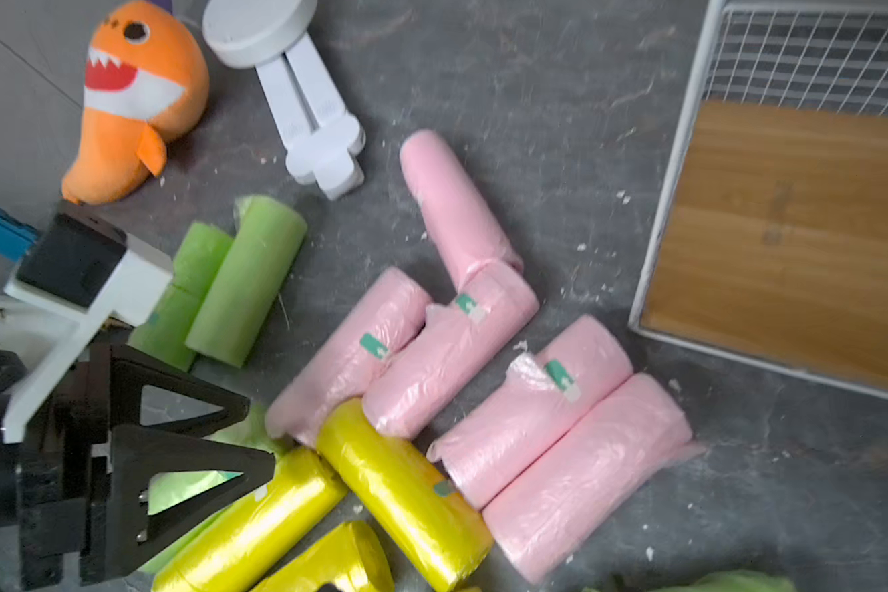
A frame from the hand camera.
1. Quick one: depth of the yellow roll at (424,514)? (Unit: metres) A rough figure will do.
about 0.27 m
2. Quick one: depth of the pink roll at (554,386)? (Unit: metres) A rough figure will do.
about 0.28 m
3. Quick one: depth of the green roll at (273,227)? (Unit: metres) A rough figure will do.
about 0.38 m
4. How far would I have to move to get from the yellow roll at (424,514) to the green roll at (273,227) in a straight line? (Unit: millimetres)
about 257 mm
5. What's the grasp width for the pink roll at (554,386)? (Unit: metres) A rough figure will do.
about 0.05 m
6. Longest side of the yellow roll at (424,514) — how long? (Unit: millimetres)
about 130 mm
